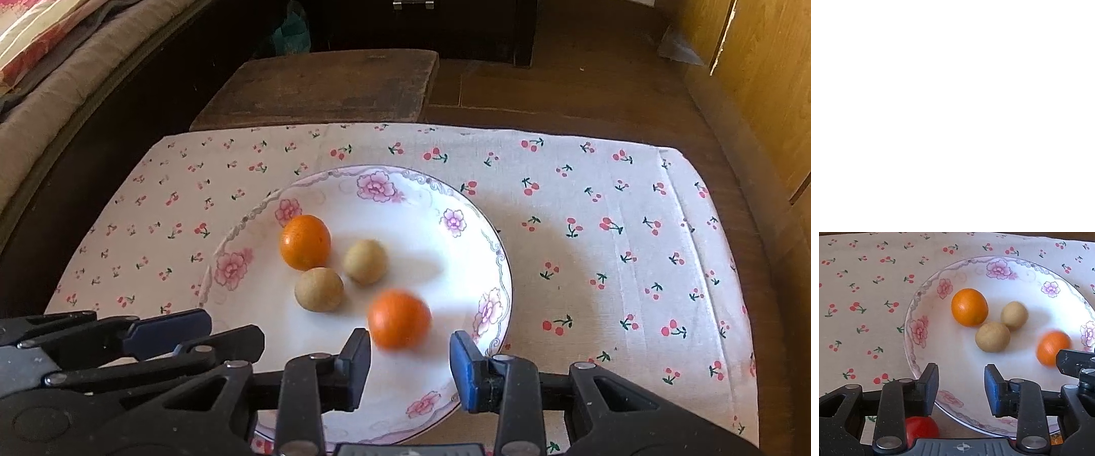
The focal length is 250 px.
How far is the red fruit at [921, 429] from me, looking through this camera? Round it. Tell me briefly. It's 7 inches away.
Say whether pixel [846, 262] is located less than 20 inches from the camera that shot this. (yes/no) Yes
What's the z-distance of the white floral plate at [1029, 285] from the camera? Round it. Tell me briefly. It's about 10 inches away.
